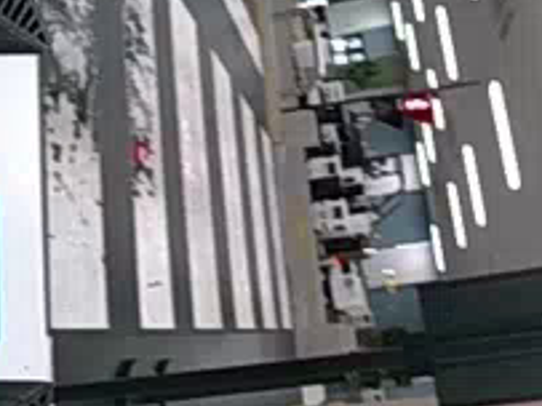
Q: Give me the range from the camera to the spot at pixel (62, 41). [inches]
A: 87.4 in
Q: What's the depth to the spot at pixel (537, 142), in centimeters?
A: 534.8 cm
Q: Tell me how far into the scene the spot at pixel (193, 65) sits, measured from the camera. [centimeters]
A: 397.9 cm
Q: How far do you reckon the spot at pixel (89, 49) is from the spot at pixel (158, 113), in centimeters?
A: 74.9 cm
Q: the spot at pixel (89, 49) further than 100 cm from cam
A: yes
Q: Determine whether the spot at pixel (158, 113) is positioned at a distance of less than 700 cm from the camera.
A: yes
